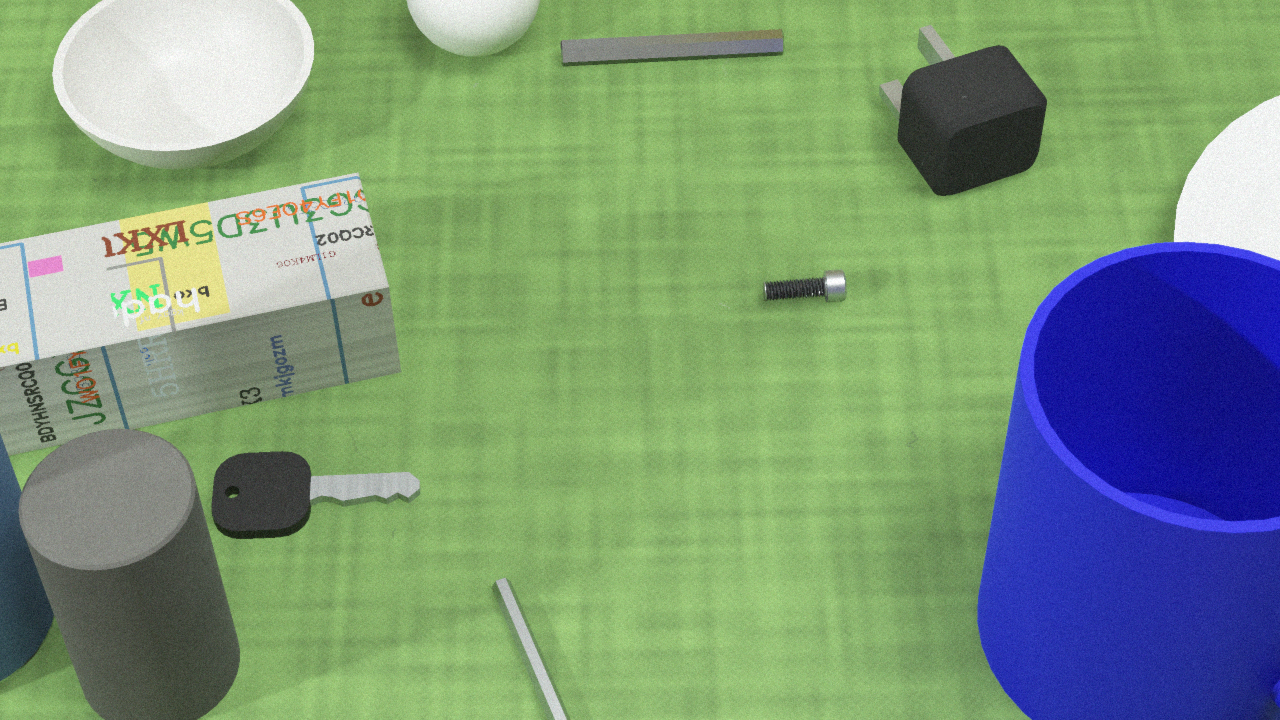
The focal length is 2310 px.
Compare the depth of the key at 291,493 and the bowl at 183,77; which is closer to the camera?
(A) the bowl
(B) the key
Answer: B
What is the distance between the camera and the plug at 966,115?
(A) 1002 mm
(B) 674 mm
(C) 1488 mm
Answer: B
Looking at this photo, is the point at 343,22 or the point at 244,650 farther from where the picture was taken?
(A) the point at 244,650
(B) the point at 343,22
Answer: B
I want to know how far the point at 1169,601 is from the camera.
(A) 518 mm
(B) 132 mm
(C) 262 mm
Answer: A
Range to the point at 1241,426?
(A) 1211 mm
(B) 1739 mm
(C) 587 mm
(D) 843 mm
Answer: C
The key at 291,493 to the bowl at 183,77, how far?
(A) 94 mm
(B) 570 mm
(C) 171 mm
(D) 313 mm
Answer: C
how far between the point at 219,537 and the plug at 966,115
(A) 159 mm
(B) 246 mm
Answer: B
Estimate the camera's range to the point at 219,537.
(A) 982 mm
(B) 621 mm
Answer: B
